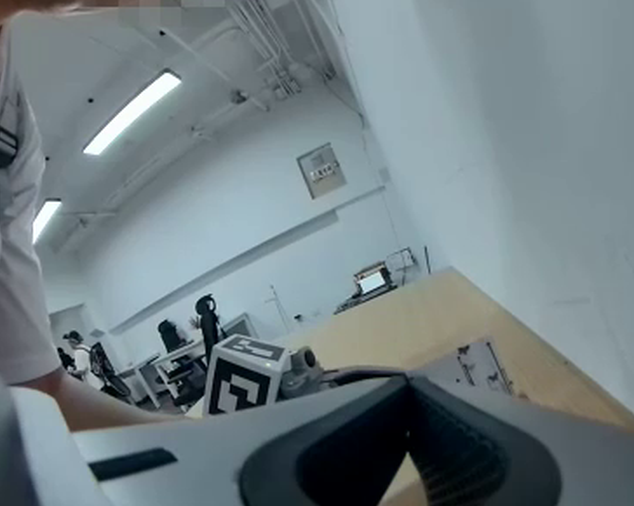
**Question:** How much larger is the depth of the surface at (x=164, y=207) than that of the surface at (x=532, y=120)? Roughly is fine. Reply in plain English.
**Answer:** The surface at (x=164, y=207) is 340 centimetres farther back.

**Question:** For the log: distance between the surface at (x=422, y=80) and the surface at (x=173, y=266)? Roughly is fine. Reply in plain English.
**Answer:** I get 397 centimetres.

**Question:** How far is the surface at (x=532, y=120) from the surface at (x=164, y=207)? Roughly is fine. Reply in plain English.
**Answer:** The distance is about 411 centimetres.

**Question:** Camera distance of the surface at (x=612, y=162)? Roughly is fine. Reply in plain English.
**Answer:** It's about 9 centimetres away.

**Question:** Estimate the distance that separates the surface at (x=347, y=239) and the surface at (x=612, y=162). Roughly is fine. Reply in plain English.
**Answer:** Straight line: 292 centimetres.

